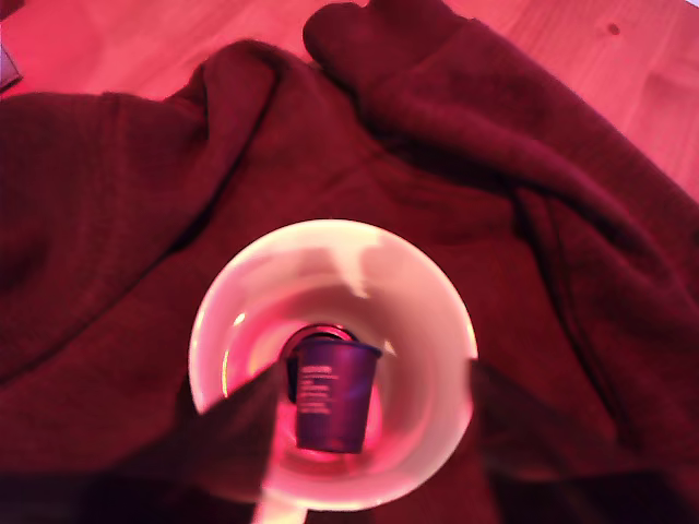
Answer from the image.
Can you estimate how far the dark blue tapered plastic capsule at [330, 394] is from the point at [269, 277] in centimeters? Answer in a sentence. I get 5 centimetres.
Can you estimate how far the point at [531, 189] is from the point at [134, 419] in centimeters? Answer in a sentence. I get 20 centimetres.
Can you estimate how far the point at [533, 39] is from the point at [427, 311] in centimeters? Answer in a sentence. I get 25 centimetres.
Can you estimate how far the point at [476, 372] is from the point at [599, 476] in centimeters? Answer in a sentence. I get 5 centimetres.
What depth does the camera see the dark blue tapered plastic capsule at [330, 394] at in centimeters? Tell me briefly. About 17 centimetres.
Out of the point at [476, 372] and the point at [269, 277], which one is the farther away? Answer in a sentence. The point at [269, 277] is the more distant one.
Does the point at [533, 39] appear closer to the camera than the point at [531, 189] in this picture? no
Estimate the distance between the camera and the point at [599, 476]. Measure in centimeters. Tell me briefly. 7 centimetres or so.
